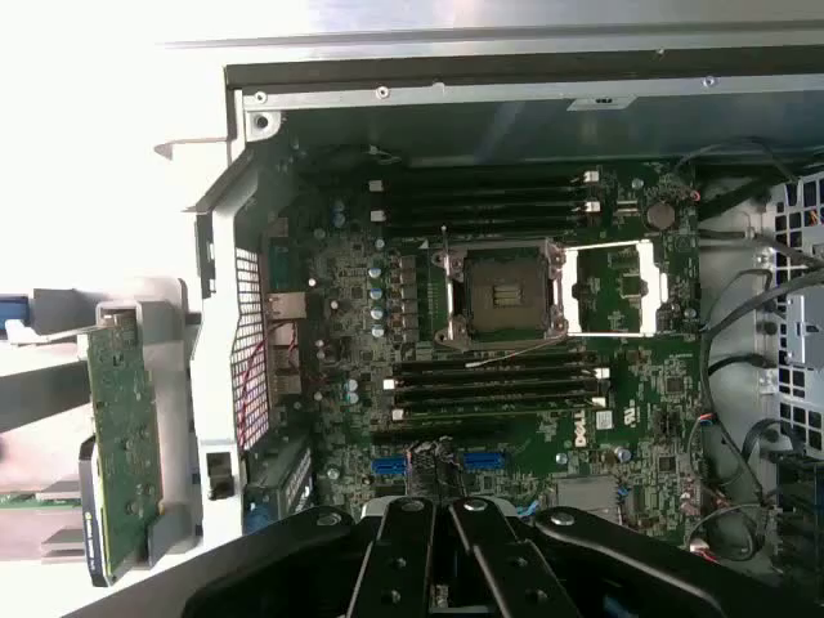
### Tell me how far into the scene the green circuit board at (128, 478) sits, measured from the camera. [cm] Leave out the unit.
31.8

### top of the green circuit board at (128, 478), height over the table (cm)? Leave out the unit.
7.9

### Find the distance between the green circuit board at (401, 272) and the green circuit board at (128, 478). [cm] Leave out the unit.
22.1

